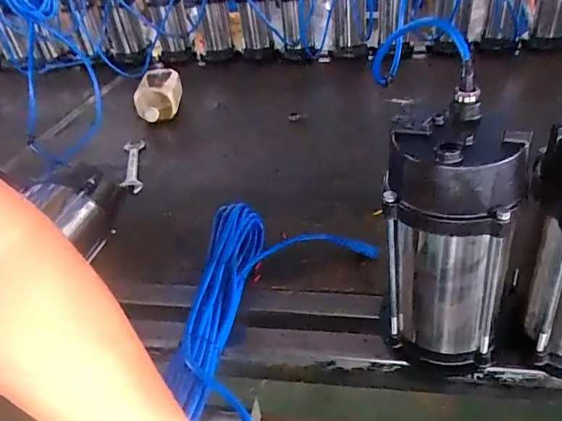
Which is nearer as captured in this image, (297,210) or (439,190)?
(439,190)

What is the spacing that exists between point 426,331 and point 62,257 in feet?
1.135

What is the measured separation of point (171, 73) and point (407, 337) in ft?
2.851

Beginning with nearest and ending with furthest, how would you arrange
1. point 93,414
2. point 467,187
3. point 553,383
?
point 93,414 → point 467,187 → point 553,383

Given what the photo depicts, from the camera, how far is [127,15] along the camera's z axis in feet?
4.352

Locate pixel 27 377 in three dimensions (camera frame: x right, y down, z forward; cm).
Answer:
(-16.4, 10.9, 30.1)

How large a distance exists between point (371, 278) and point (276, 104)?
566 millimetres

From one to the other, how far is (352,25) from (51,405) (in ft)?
3.479

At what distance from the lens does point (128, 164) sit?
3.040ft

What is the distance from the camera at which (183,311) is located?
0.595 meters

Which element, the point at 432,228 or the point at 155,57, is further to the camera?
the point at 155,57

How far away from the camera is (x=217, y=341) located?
509 millimetres

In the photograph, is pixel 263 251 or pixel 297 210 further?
pixel 297 210

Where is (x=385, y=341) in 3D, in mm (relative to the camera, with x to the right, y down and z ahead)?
(122, 152, 513)

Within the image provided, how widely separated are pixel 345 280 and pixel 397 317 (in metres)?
0.124

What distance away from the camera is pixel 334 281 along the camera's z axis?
59.1 cm

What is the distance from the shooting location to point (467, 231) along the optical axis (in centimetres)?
36.3

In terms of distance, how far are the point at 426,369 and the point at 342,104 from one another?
66.9cm

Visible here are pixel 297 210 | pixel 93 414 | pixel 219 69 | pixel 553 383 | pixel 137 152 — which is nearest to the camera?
pixel 93 414

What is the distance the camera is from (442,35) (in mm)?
1097

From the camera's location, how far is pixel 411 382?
0.504m

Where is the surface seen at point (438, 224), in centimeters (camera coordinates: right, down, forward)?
(13.2, 1.2, 36.8)

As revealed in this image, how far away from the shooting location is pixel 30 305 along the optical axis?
0.955 feet
